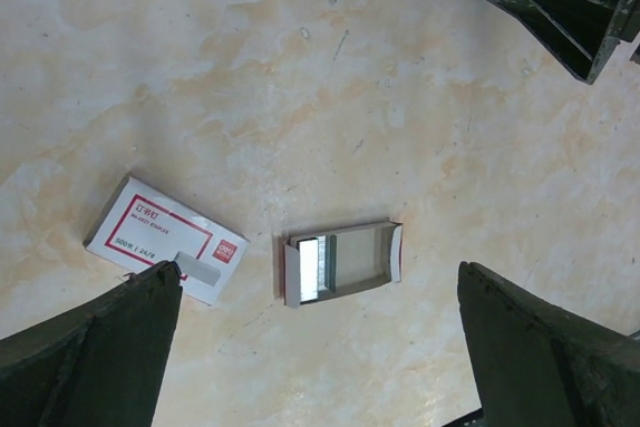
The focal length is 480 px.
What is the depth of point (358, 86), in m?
0.27
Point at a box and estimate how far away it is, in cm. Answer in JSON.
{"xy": [151, 230], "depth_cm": 22.1}
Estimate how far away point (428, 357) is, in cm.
35.0
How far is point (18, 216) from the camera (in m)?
0.20
